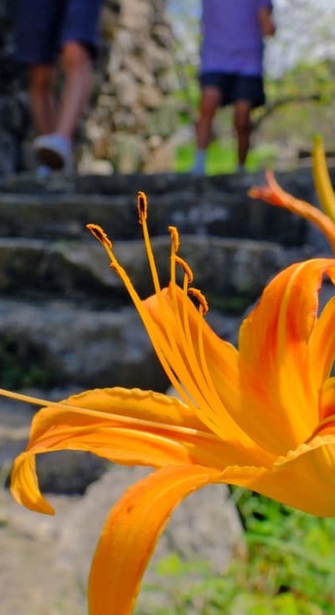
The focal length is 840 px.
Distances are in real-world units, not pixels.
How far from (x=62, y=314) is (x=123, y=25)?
3.62m

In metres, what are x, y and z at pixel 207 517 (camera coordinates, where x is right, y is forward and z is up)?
(0.07, 1.48, -0.36)

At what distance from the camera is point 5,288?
8.19 ft

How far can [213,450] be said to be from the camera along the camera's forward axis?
53 cm

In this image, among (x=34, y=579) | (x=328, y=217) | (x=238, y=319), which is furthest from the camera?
(x=238, y=319)

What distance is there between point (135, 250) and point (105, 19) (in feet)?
10.5

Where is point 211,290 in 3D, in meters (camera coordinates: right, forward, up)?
(0.12, 2.24, 0.05)

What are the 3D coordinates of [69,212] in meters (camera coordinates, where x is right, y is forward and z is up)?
(-0.31, 2.63, 0.30)

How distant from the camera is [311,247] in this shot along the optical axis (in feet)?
7.48

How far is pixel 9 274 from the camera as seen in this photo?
2.49 m

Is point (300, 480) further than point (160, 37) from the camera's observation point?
No

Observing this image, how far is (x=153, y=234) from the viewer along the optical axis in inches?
101

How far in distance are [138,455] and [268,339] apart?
0.11m

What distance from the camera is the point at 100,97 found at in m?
5.20

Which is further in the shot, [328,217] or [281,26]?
[281,26]

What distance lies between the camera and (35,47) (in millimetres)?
3751

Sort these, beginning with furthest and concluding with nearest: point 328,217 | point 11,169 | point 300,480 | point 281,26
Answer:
point 281,26
point 11,169
point 328,217
point 300,480

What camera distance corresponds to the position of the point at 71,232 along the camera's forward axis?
2.58 m

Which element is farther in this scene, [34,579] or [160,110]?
[160,110]

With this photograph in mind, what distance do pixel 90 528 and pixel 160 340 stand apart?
3.27ft

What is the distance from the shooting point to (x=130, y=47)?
552 centimetres

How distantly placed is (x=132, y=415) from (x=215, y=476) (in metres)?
0.10

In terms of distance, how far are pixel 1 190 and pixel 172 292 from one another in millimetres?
2620
